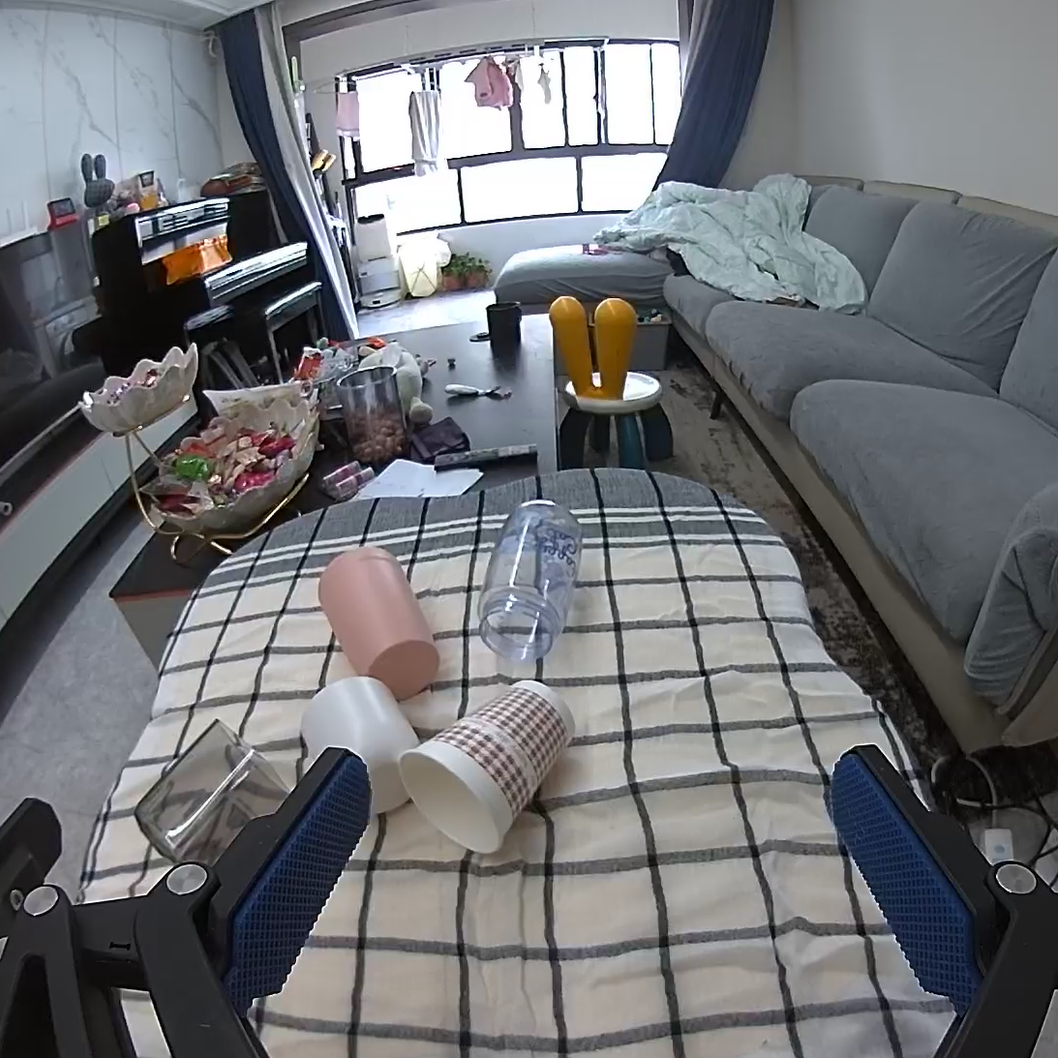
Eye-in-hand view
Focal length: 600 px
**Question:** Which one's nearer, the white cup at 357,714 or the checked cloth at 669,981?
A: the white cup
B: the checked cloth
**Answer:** B

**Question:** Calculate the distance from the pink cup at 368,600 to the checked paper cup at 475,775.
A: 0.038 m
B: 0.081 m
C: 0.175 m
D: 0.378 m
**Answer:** C

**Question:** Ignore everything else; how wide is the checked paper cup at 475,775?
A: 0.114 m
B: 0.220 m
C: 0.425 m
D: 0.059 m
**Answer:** D

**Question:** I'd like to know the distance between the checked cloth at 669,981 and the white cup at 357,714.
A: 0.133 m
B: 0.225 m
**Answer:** B

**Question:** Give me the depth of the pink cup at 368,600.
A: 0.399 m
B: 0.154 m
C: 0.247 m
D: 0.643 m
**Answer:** A

